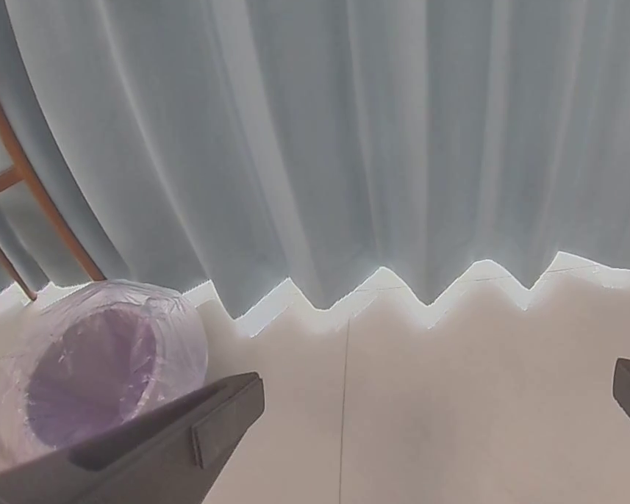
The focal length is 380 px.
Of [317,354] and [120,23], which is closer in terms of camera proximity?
[120,23]

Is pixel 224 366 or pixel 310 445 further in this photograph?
pixel 224 366

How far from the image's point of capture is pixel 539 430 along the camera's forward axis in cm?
50.2

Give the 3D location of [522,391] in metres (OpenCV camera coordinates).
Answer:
(0.322, 0.242, 0.555)

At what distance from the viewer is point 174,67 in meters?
0.52

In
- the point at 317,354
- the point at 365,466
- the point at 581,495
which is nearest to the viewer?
the point at 581,495

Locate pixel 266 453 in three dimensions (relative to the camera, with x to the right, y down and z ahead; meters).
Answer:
(-0.092, 0.323, 0.614)

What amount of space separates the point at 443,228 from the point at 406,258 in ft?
0.35

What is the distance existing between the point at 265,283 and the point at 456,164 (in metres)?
0.47

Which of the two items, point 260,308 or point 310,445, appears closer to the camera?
point 310,445

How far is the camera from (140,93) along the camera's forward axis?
51.8cm

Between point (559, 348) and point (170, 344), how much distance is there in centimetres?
60.7

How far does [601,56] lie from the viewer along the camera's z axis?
13.58 inches

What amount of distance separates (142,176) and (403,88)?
1.668 ft

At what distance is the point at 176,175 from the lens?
609mm

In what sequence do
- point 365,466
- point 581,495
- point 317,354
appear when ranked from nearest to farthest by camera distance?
point 581,495, point 365,466, point 317,354

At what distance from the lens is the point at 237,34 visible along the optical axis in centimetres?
44.9

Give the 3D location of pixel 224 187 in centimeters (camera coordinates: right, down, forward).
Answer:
(-15.8, -10.6, 67.2)

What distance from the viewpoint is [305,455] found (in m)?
0.60

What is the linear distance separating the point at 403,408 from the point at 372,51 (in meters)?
0.55

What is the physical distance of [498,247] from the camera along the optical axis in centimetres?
72.4

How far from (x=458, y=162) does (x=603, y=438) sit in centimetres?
49.7

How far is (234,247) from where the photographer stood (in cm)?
75.0
